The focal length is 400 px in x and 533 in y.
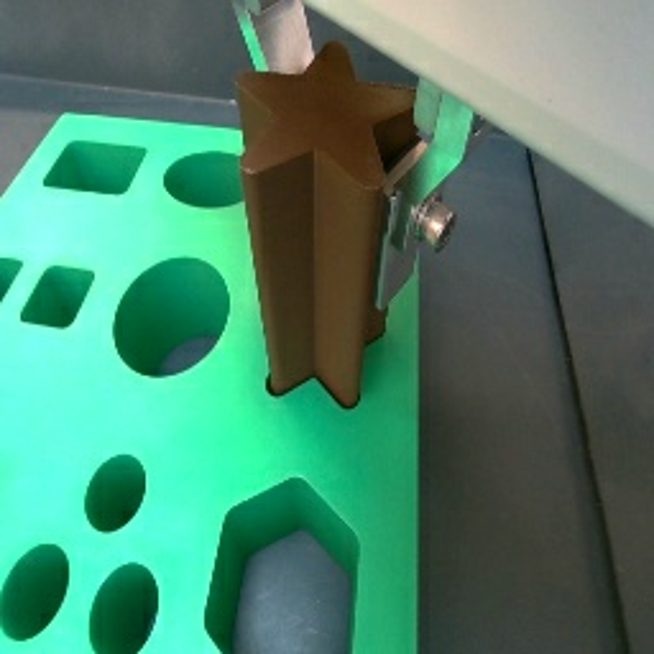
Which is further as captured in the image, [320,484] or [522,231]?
[522,231]

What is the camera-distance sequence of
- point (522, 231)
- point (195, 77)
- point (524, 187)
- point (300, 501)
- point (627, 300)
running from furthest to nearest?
point (195, 77)
point (524, 187)
point (522, 231)
point (627, 300)
point (300, 501)

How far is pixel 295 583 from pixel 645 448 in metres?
0.174

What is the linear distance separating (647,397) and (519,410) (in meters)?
0.058

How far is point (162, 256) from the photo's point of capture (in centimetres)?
20.7

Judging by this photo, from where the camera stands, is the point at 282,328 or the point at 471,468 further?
the point at 471,468

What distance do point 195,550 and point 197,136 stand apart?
0.190 m

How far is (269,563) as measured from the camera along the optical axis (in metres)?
0.171

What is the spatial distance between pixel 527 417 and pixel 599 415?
0.037 meters

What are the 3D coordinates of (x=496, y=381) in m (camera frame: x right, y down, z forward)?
(0.103, 0.024, 0.231)

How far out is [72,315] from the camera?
0.222 m

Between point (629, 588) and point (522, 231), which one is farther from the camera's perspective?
point (522, 231)

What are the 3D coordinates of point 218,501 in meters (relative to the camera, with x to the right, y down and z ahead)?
(-0.038, 0.050, 0.150)

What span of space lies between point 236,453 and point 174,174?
14.9 cm

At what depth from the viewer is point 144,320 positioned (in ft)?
0.705

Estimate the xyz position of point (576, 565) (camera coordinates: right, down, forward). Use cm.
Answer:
(12.1, 8.5, 18.6)

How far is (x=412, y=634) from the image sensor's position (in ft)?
0.428

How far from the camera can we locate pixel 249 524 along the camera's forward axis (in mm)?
161

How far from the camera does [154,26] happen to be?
336 mm

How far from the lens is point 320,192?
116 mm

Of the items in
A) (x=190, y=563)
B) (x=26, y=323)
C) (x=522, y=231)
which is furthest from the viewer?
(x=522, y=231)

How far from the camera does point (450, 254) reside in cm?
27.7

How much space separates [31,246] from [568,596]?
11.64 inches
